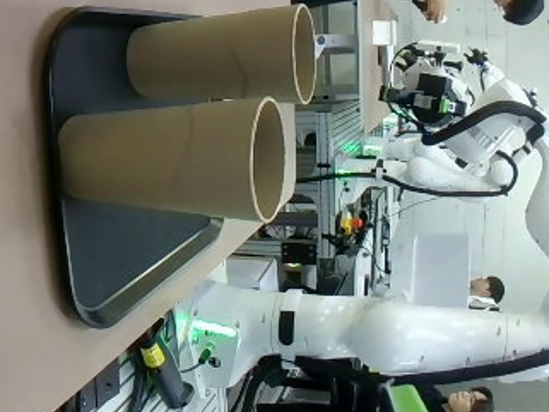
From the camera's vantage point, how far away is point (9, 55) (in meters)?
0.38

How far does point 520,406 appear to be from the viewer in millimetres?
4412

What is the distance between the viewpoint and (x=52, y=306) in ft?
1.44

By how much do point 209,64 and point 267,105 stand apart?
3.81 inches

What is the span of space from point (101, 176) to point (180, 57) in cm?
13.9

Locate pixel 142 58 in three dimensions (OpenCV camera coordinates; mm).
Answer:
(-112, -126, 513)

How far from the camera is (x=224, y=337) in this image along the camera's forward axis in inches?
37.72

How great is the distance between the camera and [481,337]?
3.007 feet

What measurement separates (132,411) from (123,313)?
1.180 ft

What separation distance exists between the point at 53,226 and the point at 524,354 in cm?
78.2

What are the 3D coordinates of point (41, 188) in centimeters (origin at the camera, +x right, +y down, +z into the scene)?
(-16.5, -1.2, 42.2)

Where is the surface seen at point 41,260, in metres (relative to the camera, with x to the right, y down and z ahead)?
(-0.167, 0.040, 0.426)

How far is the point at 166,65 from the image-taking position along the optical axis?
507mm

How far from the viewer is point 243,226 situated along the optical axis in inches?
33.91

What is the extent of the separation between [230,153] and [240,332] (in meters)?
0.63

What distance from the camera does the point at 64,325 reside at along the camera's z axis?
45.5cm

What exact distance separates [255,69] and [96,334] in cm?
25.6

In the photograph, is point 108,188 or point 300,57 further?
point 300,57

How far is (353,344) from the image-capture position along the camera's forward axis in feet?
3.03
